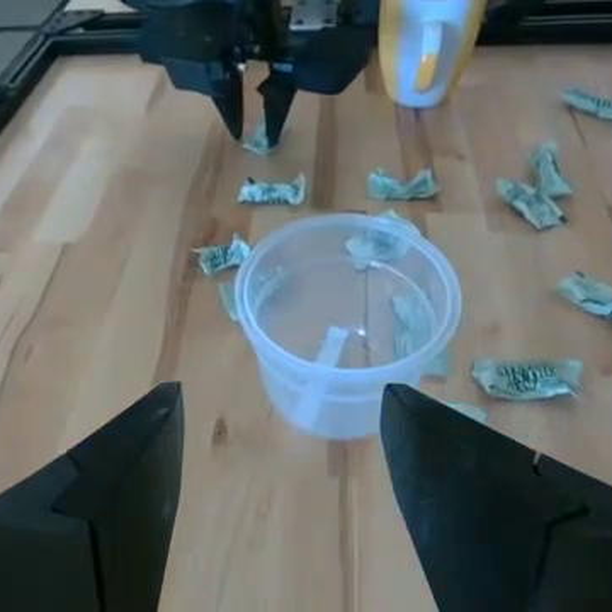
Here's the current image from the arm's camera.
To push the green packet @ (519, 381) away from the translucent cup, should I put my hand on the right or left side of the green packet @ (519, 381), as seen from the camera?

Left

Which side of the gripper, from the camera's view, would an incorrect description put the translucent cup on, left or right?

Left

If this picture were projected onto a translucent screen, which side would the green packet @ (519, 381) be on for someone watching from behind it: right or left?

Left

